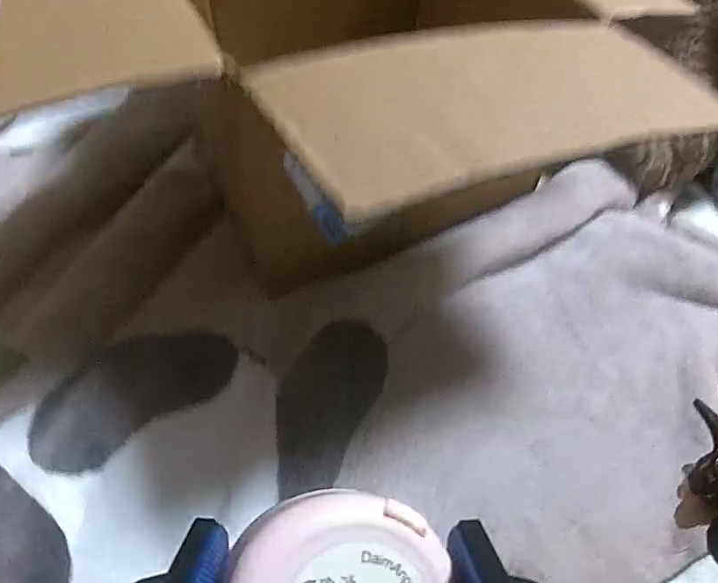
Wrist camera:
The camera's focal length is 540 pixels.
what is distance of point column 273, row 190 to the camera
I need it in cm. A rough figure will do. Close to 23 centimeters.
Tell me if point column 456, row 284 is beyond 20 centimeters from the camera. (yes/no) Yes
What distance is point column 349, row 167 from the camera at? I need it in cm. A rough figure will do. The camera is 13 centimeters from point column 349, row 167.
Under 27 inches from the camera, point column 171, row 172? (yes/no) Yes
